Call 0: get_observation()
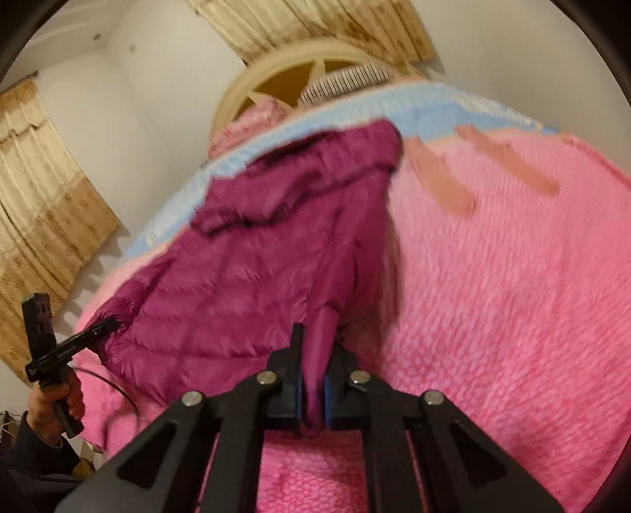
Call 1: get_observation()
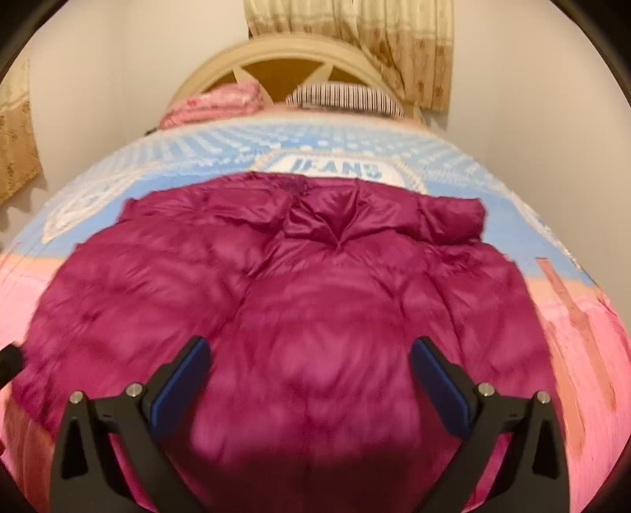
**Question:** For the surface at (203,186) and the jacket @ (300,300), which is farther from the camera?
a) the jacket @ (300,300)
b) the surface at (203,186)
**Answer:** b

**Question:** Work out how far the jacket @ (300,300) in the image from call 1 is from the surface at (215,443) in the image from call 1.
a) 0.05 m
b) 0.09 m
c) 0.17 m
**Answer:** b

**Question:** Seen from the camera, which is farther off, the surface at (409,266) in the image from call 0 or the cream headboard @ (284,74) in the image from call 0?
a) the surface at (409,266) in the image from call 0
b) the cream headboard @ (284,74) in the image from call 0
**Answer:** b

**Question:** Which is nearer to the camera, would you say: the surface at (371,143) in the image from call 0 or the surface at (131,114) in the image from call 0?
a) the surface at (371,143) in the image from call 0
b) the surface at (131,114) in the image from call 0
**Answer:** a

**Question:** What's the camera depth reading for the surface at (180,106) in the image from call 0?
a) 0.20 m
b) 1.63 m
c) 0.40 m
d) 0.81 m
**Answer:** b

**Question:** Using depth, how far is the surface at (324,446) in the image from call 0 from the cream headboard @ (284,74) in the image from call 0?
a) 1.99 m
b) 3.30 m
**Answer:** a

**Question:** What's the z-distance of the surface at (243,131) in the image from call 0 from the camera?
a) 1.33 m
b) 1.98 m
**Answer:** a

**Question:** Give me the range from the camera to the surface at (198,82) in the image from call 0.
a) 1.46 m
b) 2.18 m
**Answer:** a

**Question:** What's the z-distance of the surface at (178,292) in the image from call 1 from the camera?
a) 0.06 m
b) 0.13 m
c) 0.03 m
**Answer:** b

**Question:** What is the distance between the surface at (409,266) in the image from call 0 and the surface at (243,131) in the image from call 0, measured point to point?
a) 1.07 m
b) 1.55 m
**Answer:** b

